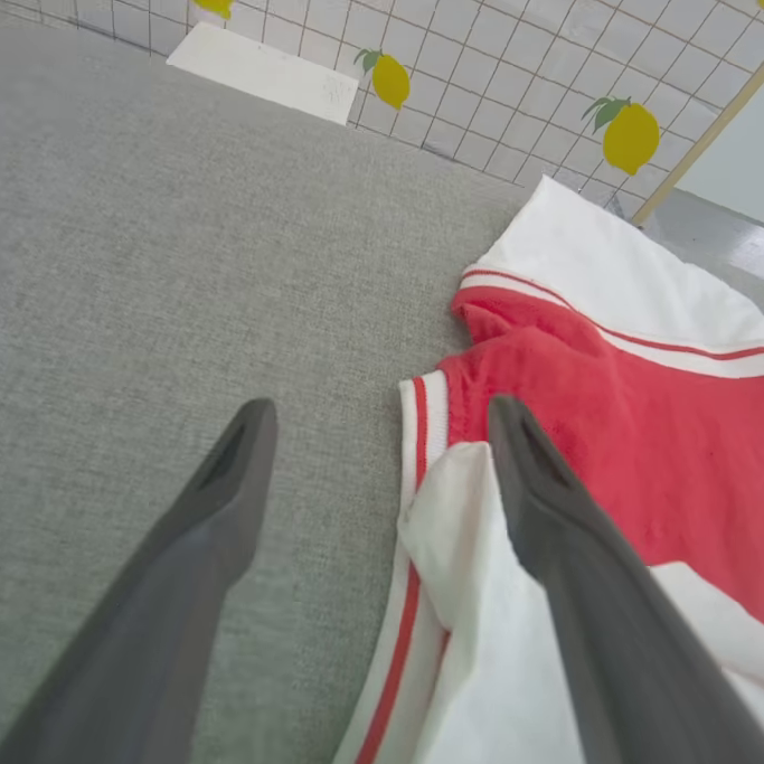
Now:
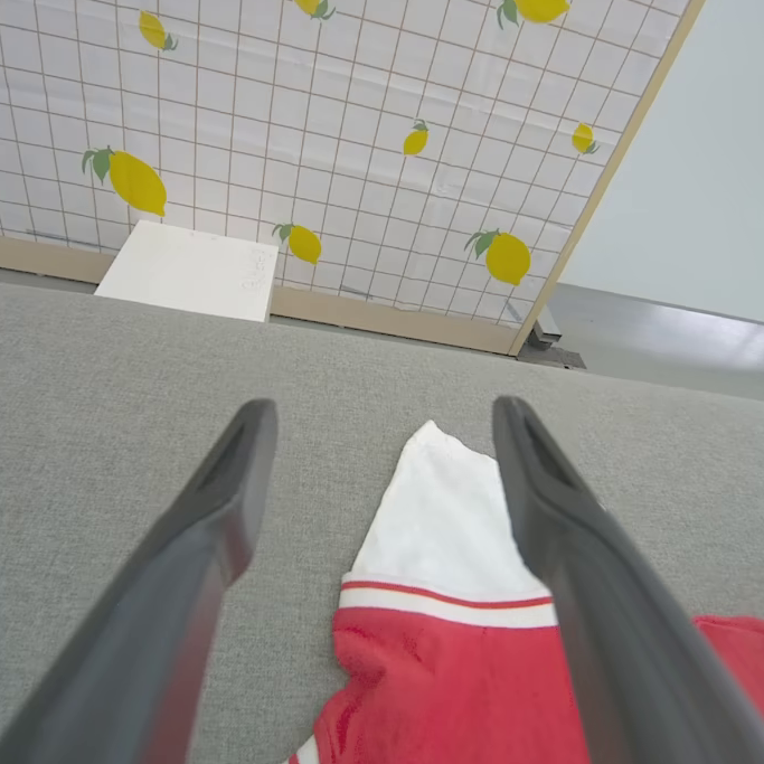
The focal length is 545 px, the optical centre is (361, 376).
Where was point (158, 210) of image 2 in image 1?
[222, 11]
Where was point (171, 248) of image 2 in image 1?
[232, 61]
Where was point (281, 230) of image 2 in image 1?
[365, 59]
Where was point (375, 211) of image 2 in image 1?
[484, 50]
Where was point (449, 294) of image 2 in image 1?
[548, 174]
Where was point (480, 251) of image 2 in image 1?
[600, 123]
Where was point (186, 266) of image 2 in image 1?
[248, 84]
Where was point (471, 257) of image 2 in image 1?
[587, 130]
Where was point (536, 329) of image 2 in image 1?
hidden
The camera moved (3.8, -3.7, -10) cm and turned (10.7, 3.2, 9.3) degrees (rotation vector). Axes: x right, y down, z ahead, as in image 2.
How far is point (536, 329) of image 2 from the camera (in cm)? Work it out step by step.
Match in image 1: hidden, so can't triangulate
Depth by eye ≈ 105.8 cm
